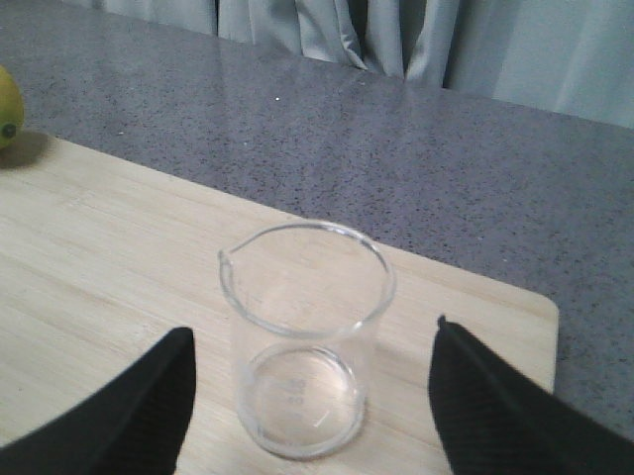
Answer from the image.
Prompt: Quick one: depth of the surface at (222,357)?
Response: 18.4 cm

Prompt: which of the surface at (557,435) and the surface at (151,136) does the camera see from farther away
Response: the surface at (151,136)

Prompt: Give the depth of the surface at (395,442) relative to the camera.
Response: 16.1 cm

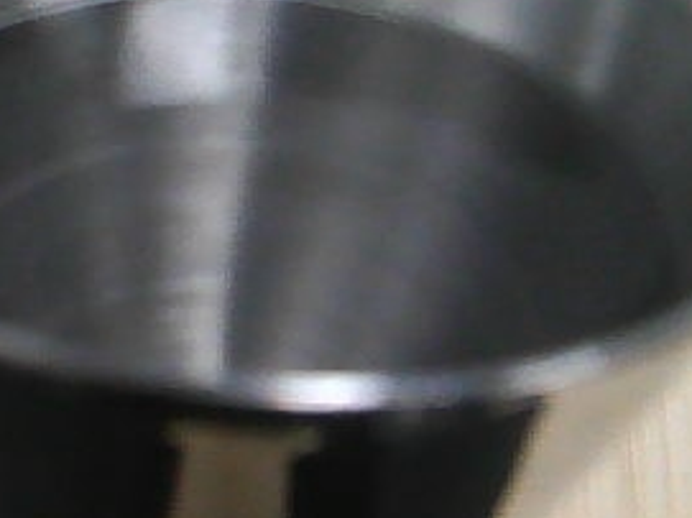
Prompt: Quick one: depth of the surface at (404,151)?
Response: 10.6 cm

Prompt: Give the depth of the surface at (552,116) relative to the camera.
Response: 9.9 cm

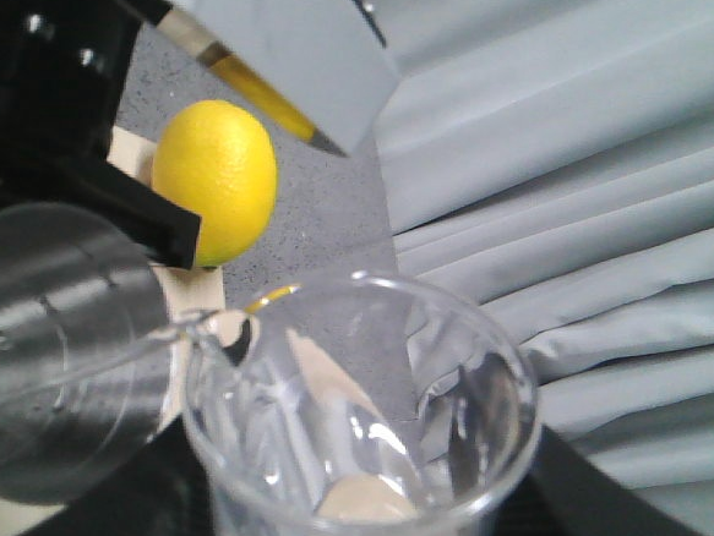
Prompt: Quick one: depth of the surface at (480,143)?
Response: 64.7 cm

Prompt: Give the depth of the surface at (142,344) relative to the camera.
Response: 11.0 cm

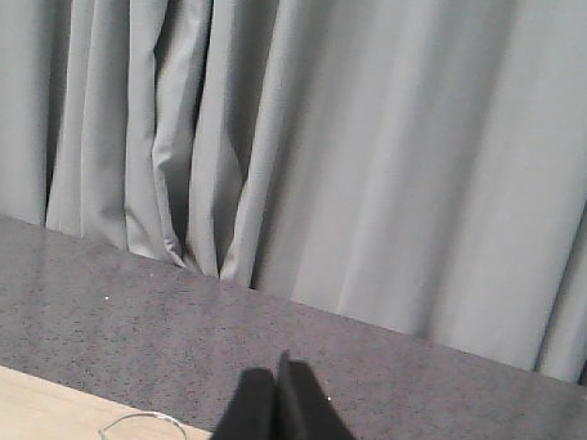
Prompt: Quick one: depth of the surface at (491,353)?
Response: 74.1 cm

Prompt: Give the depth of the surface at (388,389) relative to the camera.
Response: 62.0 cm

